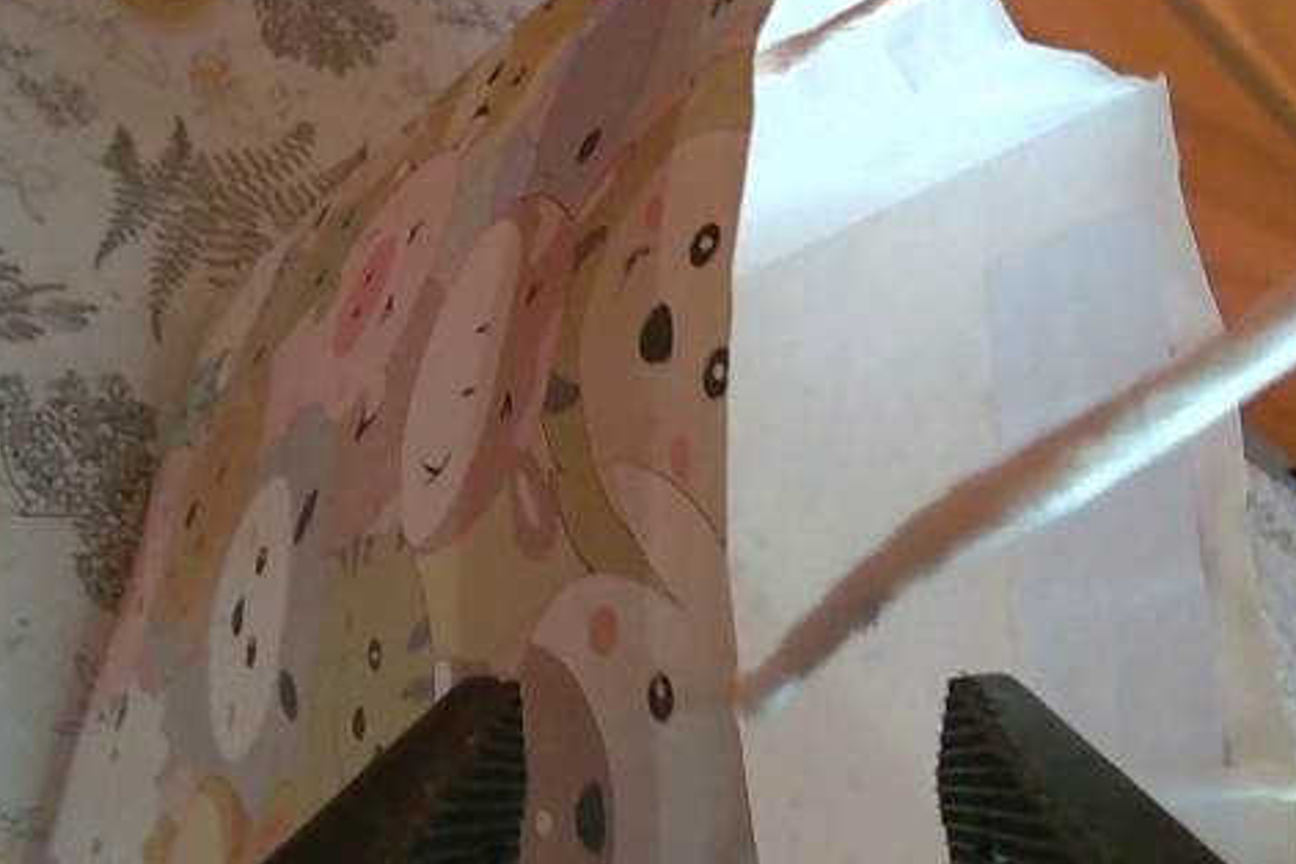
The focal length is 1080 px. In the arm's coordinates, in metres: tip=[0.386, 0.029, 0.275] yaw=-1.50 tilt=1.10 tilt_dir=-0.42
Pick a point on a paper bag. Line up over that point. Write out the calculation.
Paper bag: pixel (449, 466)
Spot straight below the gripper: (668, 733)
Offset right in the image ~ 0.000 m
Offset up in the image ~ 0.040 m
Image right, in the arm's axes = (cos(yaw), sin(yaw)) = (cos(-1.50), sin(-1.50)) = (0.071, -0.997)
Image up, in the arm's axes = (-sin(yaw), cos(yaw)) = (0.997, 0.071)
Move = offset right * image right + offset up * image up = 0.000 * (0.071, -0.997) + 0.040 * (0.997, 0.071) = (0.040, 0.003) m
Goal = tip + move = (0.386, 0.029) + (0.040, 0.003) = (0.426, 0.032) m
Length of the move = sqrt(0.040**2 + 0.003**2) = 0.040 m
Lined up before moving (within 0.02 m)? 0.040 >= 0.02, so no
